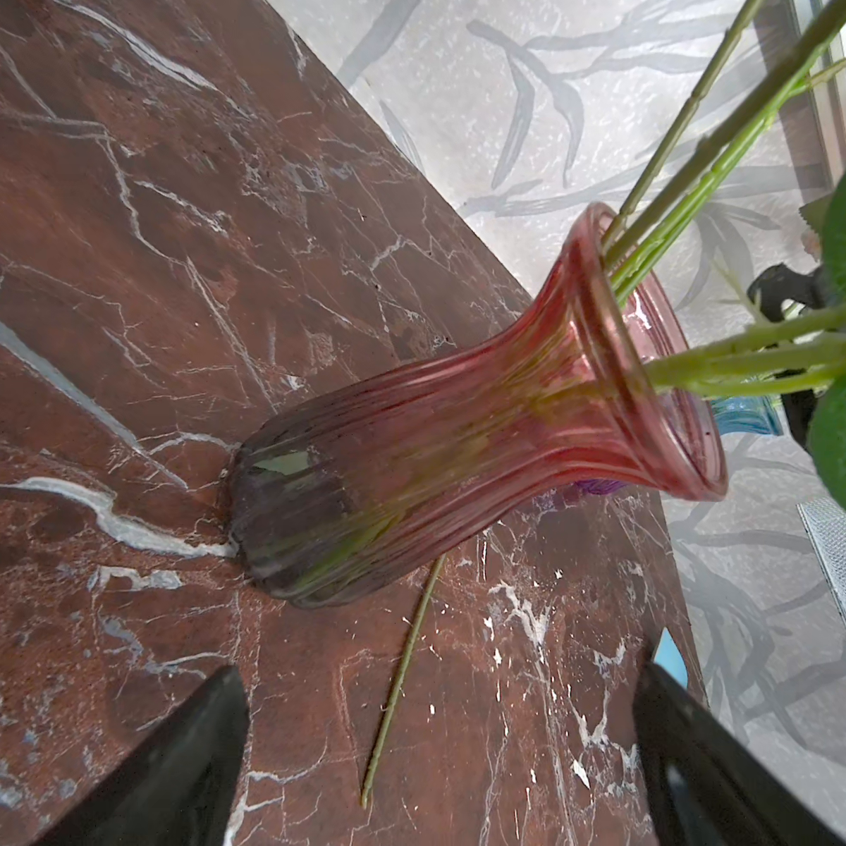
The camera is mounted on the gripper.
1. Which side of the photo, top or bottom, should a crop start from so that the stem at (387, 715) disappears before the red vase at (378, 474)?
Bottom.
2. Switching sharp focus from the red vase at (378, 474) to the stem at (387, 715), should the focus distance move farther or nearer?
Farther.
